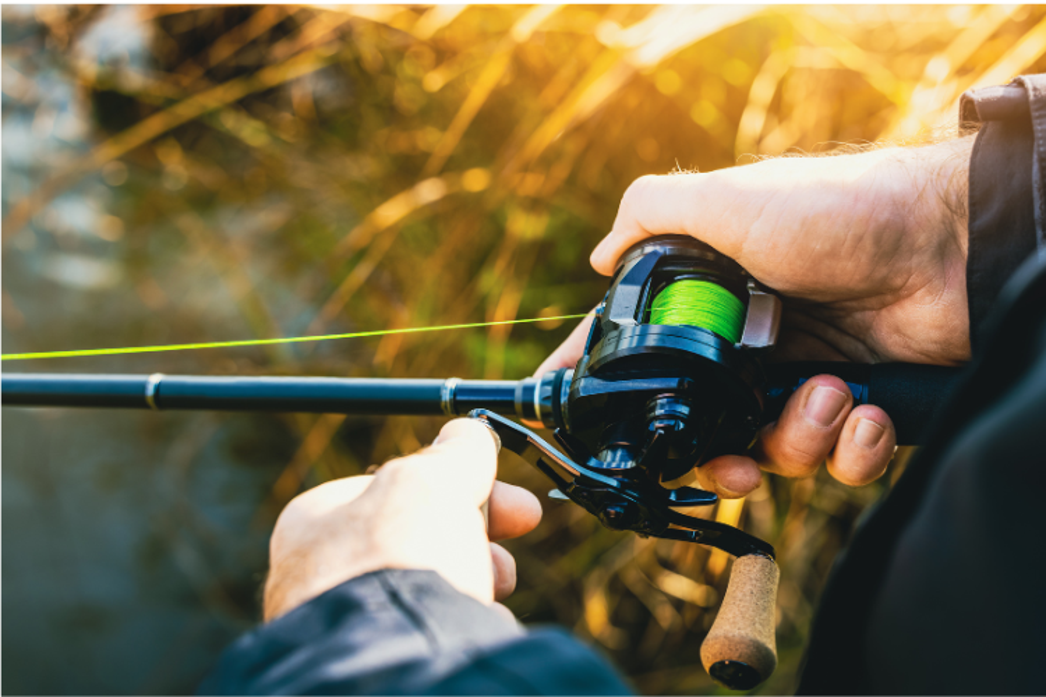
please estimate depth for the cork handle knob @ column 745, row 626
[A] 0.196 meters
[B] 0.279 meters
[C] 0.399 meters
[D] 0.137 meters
[A] 0.196 meters
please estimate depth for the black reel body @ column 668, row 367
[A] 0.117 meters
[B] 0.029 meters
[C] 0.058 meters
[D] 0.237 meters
[D] 0.237 meters
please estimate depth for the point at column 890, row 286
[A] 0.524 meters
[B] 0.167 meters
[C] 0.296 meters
[C] 0.296 meters
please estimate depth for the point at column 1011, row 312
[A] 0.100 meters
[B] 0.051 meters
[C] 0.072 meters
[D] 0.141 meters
[D] 0.141 meters
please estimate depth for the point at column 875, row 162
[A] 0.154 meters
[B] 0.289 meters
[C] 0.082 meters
[B] 0.289 meters
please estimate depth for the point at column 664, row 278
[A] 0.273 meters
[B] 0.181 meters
[A] 0.273 meters
